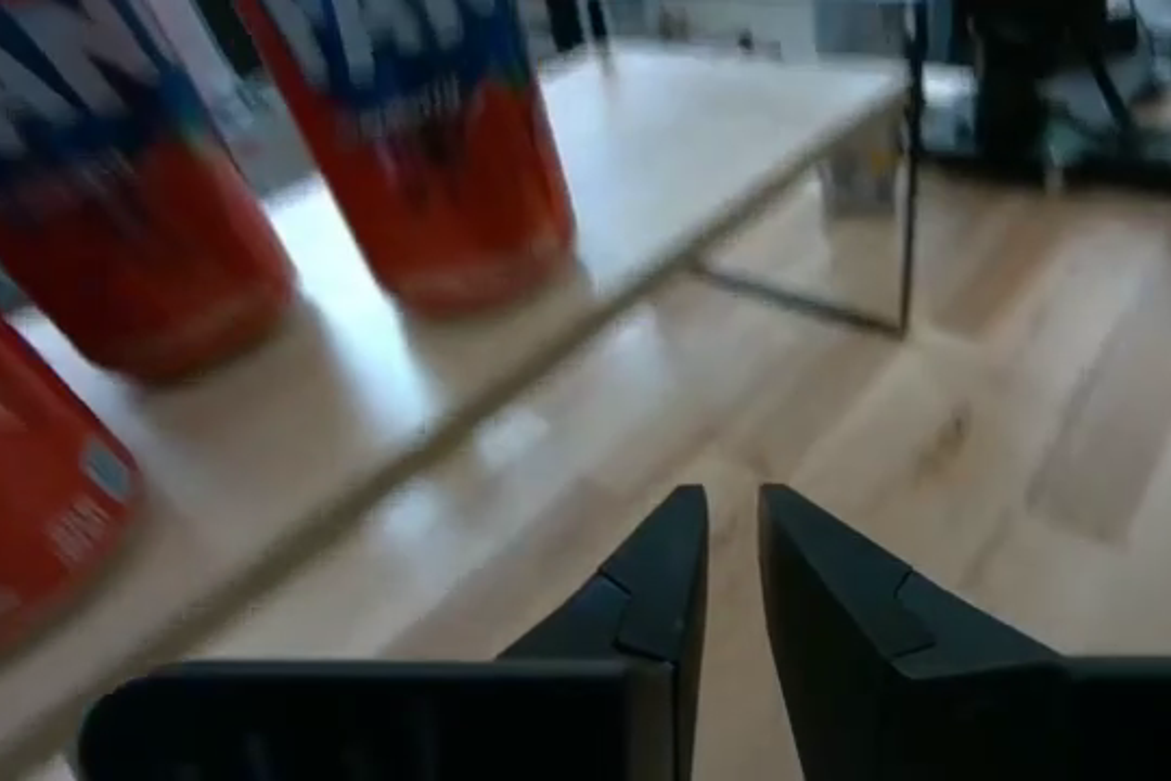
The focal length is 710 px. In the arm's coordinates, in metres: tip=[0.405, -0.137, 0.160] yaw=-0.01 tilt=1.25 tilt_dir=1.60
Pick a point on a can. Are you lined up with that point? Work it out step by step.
Can: at (53, 465)
Spot straight below the gripper: below the picture
Offset right in the picture ≈ -0.133 m
Offset up in the picture ≈ 0.026 m
Picture right, in the arm's axes = (cos(yaw), sin(yaw)) = (cos(-0.01), sin(-0.01)) = (1.000, -0.010)
Picture up, in the arm's axes = (-sin(yaw), cos(yaw)) = (0.010, 1.000)
Move = offset right × picture right + offset up × picture up = -0.133 × (1.000, -0.010) + 0.026 × (0.010, 1.000) = (-0.133, 0.027) m
Goal = tip + move = (0.405, -0.137) + (-0.133, 0.027) = (0.272, -0.110) m
Distance to move = √((-0.133)² + 0.027²) = 0.136 m
Lined up (within 0.02 m)? 0.136 ≥ 0.02, so no
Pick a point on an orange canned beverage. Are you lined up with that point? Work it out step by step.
Orange canned beverage: at (404, 77)
Spot straight below the gripper: below the picture
Offset right in the picture ≈ -0.069 m
Offset up in the picture ≈ 0.105 m
Picture right, in the arm's axes = (cos(yaw), sin(yaw)) = (cos(-0.01), sin(-0.01)) = (1.000, -0.010)
Picture up, in the arm's axes = (-sin(yaw), cos(yaw)) = (0.010, 1.000)
Move = offset right × picture right + offset up × picture up = -0.069 × (1.000, -0.010) + 0.105 × (0.010, 1.000) = (-0.068, 0.106) m
Goal = tip + move = (0.405, -0.137) + (-0.068, 0.106) = (0.337, -0.031) m
Distance to move = √((-0.068)² + 0.106²) = 0.126 m
Lined up (within 0.02 m)? 0.126 ≥ 0.02, so no
